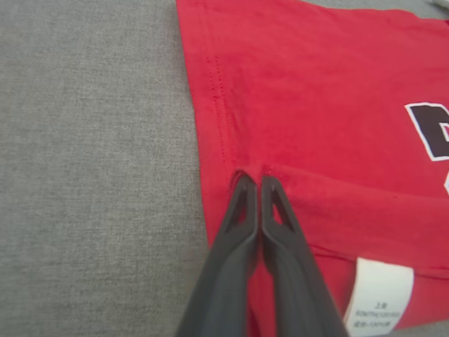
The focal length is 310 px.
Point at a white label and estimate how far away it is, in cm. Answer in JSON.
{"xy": [384, 280], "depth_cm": 13.2}
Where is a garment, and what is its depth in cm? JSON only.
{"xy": [404, 113], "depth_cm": 20.0}
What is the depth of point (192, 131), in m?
0.161
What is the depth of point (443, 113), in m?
0.208
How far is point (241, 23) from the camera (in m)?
0.201
